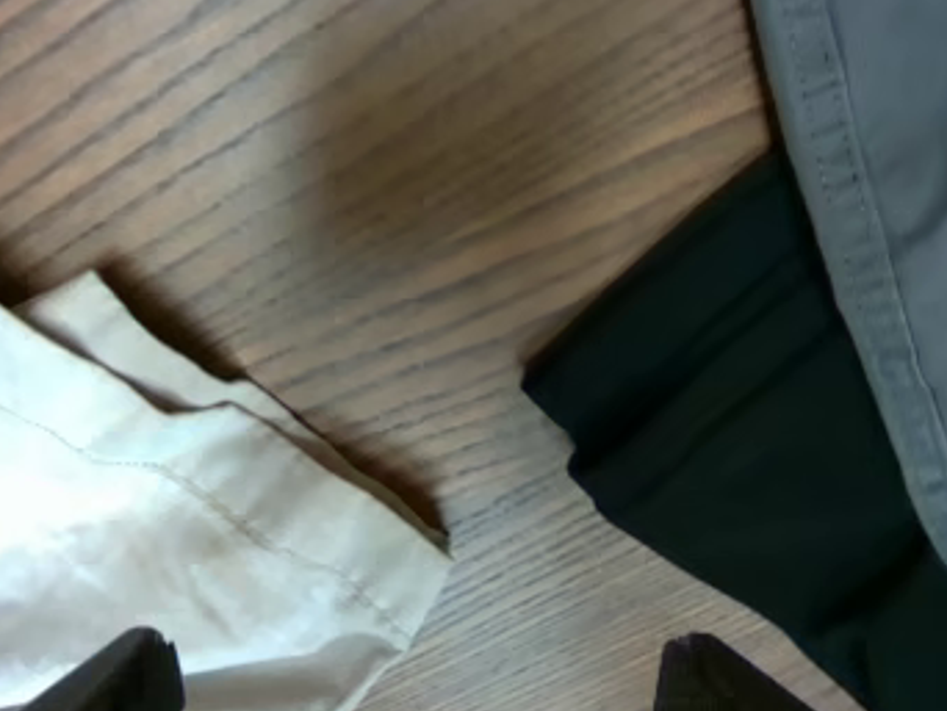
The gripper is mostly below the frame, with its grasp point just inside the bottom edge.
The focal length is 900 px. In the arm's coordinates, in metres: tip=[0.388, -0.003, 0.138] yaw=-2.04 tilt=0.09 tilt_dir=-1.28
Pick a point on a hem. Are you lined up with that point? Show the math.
Hem: at (92, 396)
Where the gripper would land: (384, 281)
Error right in the image ≈ -0.077 m
Error up in the image ≈ -0.031 m
Image right, in the arm's axes = (cos(yaw), sin(yaw)) = (cos(-2.04), sin(-2.04)) = (-0.452, -0.892)
Image up, in the arm's axes = (-sin(yaw), cos(yaw)) = (0.892, -0.452)
Move = error right × image right + error up × image up = -0.077 × (-0.452, -0.892) + (-0.031) × (0.892, -0.452) = (0.007, 0.083) m
New position = tip + move = (0.388, -0.003) + (0.007, 0.083) = (0.395, 0.080) m
Distance to move = √(0.007² + 0.083²) = 0.083 m
Lined up (within 0.02 m)? 0.083 ≥ 0.02, so no
